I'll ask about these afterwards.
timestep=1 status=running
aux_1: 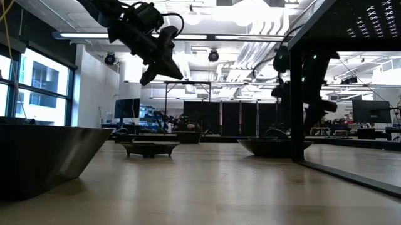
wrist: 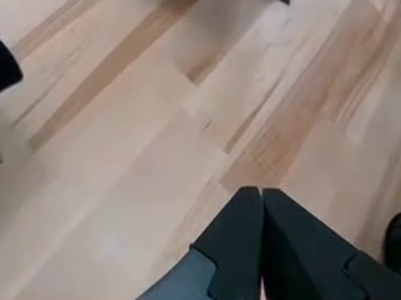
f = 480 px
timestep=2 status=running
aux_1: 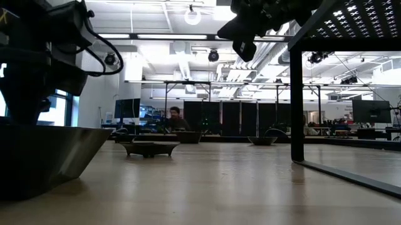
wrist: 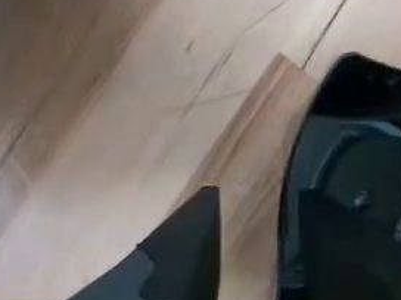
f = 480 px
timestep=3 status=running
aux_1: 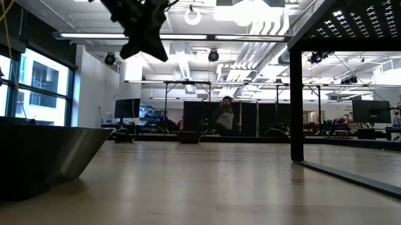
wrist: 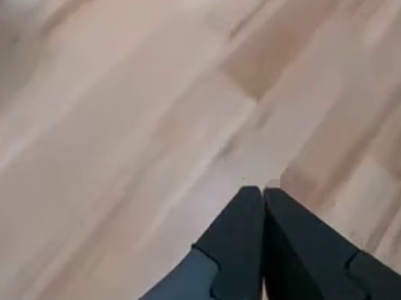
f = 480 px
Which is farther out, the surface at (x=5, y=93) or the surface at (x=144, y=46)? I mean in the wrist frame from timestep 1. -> The surface at (x=144, y=46) is the farther one.
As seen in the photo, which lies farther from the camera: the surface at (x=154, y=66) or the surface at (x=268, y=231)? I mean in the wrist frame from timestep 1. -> Probably the surface at (x=154, y=66).
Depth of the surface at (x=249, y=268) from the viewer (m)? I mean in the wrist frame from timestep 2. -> Estimated at 0.149 m.
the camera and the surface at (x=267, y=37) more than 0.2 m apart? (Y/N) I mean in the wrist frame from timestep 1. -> Y
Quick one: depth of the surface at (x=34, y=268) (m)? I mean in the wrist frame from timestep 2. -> About 0.129 m.
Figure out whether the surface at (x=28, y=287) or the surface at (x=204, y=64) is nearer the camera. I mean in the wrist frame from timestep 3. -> That's the surface at (x=28, y=287).
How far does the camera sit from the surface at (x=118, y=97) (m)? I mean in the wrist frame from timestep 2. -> That's 0.122 m.
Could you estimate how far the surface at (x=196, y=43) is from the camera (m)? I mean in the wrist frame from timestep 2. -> I'd say 0.124 m.
